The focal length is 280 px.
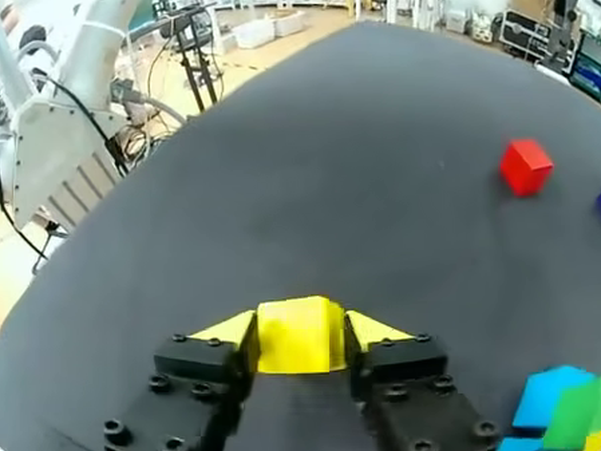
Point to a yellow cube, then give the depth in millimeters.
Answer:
(297, 333), 100 millimeters

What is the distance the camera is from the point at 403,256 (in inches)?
5.98

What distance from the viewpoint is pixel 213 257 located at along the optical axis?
0.165 metres

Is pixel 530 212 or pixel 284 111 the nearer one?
pixel 530 212

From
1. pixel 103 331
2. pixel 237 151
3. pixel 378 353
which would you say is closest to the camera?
pixel 378 353

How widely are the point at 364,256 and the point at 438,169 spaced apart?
0.093 metres

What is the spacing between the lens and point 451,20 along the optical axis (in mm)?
2569

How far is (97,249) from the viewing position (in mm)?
178

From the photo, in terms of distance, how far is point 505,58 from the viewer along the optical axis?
32.2 cm

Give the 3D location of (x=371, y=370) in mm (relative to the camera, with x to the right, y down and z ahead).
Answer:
(19, 40, 69)

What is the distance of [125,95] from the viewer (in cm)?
45.9

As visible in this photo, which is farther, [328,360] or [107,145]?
[107,145]

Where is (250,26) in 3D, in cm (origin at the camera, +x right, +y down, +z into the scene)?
(-52.8, -203.3, 234.4)

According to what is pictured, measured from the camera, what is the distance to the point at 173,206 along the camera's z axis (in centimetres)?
19.3

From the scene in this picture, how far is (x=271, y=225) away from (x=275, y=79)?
205 millimetres

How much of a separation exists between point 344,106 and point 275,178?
0.108m

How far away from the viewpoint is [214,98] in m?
1.376

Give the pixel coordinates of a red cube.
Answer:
[526,165]

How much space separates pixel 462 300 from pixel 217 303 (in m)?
0.133
